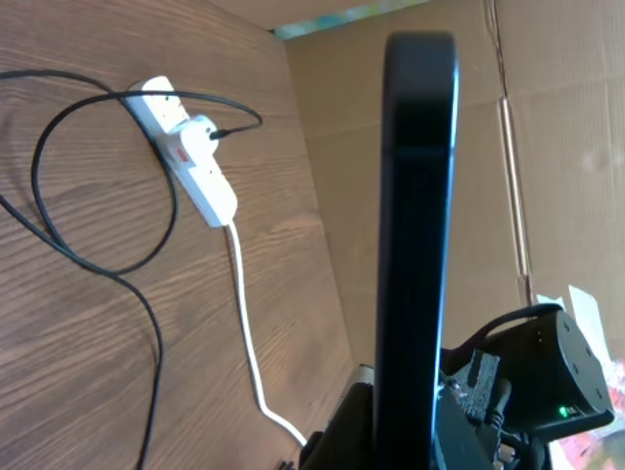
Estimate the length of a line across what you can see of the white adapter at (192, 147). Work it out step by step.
True size ≈ 18.2 cm
Endpoints: (159, 96), (234, 212)
Size in the image = √((234 − 159)² + (212 − 96)²) = 138 px
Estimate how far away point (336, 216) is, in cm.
104.5
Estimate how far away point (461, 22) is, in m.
0.88
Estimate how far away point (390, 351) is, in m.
0.06
